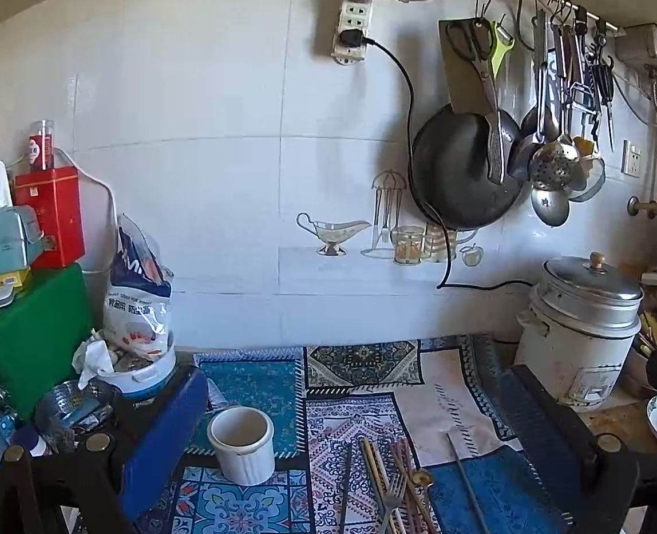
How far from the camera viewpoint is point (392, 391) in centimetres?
66.5

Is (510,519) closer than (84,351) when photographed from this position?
Yes

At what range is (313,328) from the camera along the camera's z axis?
71.0cm

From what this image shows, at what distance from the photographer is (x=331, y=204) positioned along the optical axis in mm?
628

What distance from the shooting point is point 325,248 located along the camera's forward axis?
656mm

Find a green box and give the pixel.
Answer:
(27, 329)

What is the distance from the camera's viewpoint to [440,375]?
70.7 cm

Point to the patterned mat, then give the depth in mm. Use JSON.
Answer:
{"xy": [365, 374], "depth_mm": 718}

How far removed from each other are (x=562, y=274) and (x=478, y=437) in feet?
1.110

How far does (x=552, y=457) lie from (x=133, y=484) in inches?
4.25

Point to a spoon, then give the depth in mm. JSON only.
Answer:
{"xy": [422, 477], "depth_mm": 457}

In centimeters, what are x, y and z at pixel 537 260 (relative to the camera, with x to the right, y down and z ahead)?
(46.6, -1.5, 69.0)

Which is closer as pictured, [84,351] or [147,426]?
[147,426]

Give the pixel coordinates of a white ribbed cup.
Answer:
(242, 445)

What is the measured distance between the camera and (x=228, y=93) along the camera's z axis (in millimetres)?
549

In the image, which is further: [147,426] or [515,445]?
[515,445]

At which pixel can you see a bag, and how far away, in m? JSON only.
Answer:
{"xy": [135, 293], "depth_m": 0.552}

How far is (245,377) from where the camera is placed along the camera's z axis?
2.286ft

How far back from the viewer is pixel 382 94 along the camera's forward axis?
1.852ft

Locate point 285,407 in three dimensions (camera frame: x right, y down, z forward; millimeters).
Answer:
(-82, 260, 616)

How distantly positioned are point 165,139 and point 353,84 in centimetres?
35.2

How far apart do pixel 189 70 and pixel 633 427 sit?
3.628 ft
